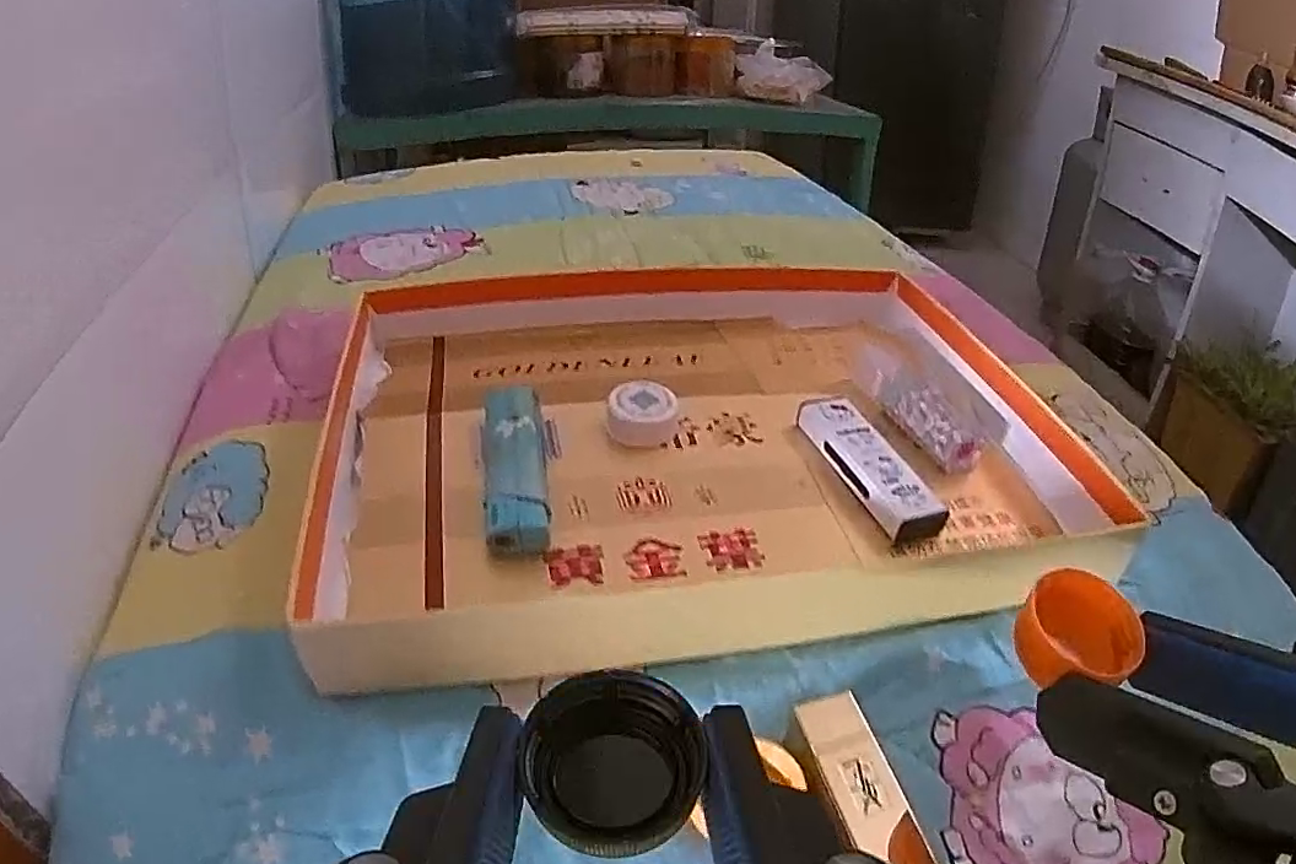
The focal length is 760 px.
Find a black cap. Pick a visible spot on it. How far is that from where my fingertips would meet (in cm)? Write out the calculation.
Where the fingertips would meet: pixel (613, 730), depth ≈ 13.1 cm
Black cap: pixel (613, 748), depth ≈ 12.2 cm
Ahead = object depth - fingertip depth = 12.2 - 13.1 = -0.9 cm
Right of the fingertips ≈ 0.0 cm
Down from the fingertips ≈ 0.1 cm
Distance = √(ahead² + right² + down²) = √((-0.9)² + 0.0² + 0.1²) = 0.9 cm
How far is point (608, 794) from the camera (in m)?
0.12
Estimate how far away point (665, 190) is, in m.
0.61
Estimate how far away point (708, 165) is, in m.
0.70
